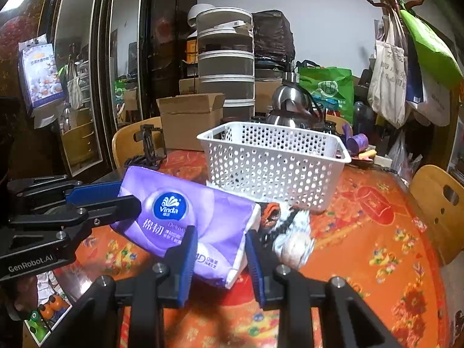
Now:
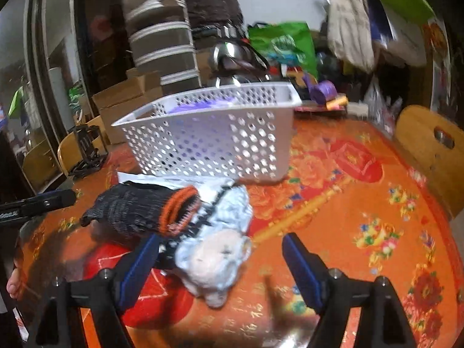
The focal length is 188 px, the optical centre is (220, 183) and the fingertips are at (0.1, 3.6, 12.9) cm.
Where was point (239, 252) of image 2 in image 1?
[311, 247]
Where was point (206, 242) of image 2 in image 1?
[297, 238]
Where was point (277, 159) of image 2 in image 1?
[325, 196]
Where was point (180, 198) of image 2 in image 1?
[270, 209]
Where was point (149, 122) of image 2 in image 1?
[229, 145]
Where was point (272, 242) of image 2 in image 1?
[316, 252]
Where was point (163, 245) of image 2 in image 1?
[261, 238]
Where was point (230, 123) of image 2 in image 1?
[294, 162]
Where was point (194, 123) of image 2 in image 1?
[265, 155]
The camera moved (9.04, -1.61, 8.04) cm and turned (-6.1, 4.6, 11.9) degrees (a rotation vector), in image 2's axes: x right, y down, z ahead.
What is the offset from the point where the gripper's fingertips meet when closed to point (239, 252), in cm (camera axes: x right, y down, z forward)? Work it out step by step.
Match in image 1: (311, 247)
Lens distortion: too large to triangulate
Depth ≈ 13.2 cm
Right of the camera ≈ 1.4 cm
Down from the camera ≈ 5.1 cm
From the fingertips = (right, down, depth) − fingertips = (1.4, 5.1, 13.2) − (0.1, 3.6, 12.9) = (1.3, 1.5, 0.3) cm
Would the fingertips close on that exact spot? maybe
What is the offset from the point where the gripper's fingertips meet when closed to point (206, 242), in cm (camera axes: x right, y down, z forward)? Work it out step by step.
Match in image 1: (297, 238)
Lens distortion: too large to triangulate
Depth ≈ 12.6 cm
Right of the camera ≈ -1.0 cm
Down from the camera ≈ 4.1 cm
From the fingertips = (right, down, depth) − fingertips = (-1.0, 4.1, 12.6) − (0.1, 3.6, 12.9) = (-1.1, 0.5, -0.3) cm
Would the fingertips close on that exact spot? yes
